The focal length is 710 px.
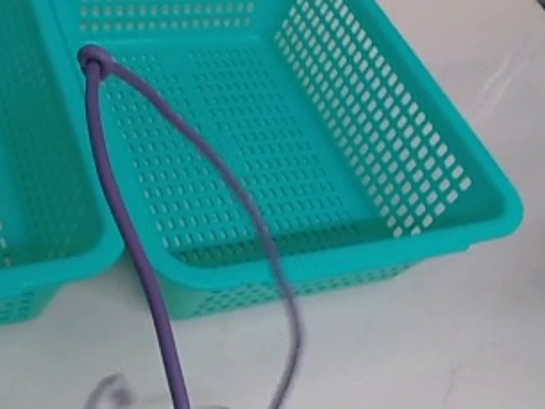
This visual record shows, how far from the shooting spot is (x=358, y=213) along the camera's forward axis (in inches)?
22.24

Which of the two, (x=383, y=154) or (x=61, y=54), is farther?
(x=383, y=154)

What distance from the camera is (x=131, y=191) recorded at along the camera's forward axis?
14.86 inches

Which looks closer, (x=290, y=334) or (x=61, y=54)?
(x=61, y=54)

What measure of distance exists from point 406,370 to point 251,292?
5.34 inches

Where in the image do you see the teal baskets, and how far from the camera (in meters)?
[361, 254], 0.405 meters

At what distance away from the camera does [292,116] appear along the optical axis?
61.9cm

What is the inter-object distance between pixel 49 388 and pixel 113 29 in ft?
1.094

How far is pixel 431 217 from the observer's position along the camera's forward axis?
521 mm

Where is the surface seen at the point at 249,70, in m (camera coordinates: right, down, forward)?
(-0.022, -0.120, 0.641)

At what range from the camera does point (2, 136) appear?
49.8 cm

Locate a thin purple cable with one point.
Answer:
[118, 206]

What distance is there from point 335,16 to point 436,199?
188mm

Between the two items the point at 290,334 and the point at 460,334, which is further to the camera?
the point at 460,334

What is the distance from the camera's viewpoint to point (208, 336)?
45.7 cm

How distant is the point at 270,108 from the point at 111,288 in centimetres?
23.7

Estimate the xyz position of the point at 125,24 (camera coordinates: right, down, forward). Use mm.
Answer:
(-128, -157, 608)

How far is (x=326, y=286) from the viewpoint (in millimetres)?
487

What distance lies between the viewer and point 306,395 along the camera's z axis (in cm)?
45.4
